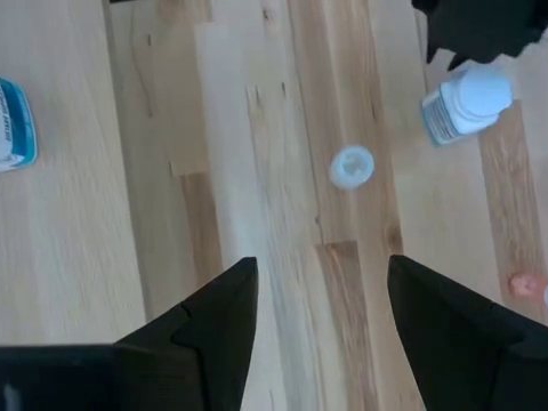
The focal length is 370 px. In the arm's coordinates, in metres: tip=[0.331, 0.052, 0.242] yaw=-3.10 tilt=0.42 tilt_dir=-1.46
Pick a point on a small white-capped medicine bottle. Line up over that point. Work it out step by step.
Small white-capped medicine bottle: pixel (464, 106)
Going straight down, the gripper lands at: (308, 248)
Offset right in the image ≈ 0.118 m
Offset up in the image ≈ 0.110 m
Image right, in the arm's axes = (cos(yaw), sin(yaw)) = (cos(-3.10), sin(-3.10)) = (-0.999, -0.042)
Image up, in the arm's axes = (-sin(yaw), cos(yaw)) = (0.042, -0.999)
Move = offset right × image right + offset up × image up = 0.118 × (-0.999, -0.042) + 0.110 × (0.042, -0.999) = (-0.113, -0.115) m
New position = tip + move = (0.331, 0.052) + (-0.113, -0.115) = (0.218, -0.063) m
Length of the move = √((-0.113)² + (-0.115)²) = 0.161 m
Lined up to begin with (within 0.02 m)? 0.161 ≥ 0.02, so no
